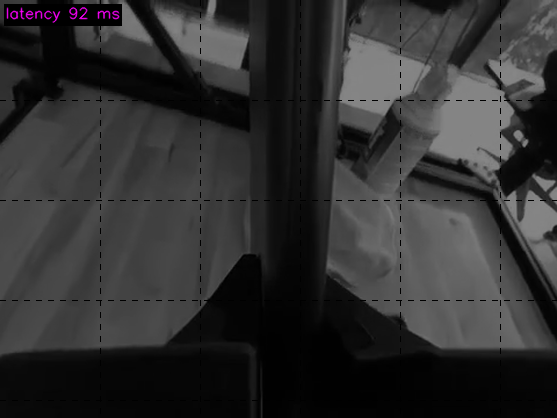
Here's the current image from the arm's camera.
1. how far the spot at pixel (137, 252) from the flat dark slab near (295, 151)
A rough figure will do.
36 centimeters.
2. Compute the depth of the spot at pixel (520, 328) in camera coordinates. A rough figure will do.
51 centimeters.
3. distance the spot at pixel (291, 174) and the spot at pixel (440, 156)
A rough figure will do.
71 centimeters.
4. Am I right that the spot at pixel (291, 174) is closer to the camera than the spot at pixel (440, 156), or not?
Yes.
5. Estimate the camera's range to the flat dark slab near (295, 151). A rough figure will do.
6 centimeters.
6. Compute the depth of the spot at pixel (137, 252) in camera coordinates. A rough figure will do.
39 centimeters.
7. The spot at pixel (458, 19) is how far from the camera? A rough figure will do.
332 centimeters.
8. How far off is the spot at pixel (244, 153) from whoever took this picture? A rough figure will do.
56 centimeters.
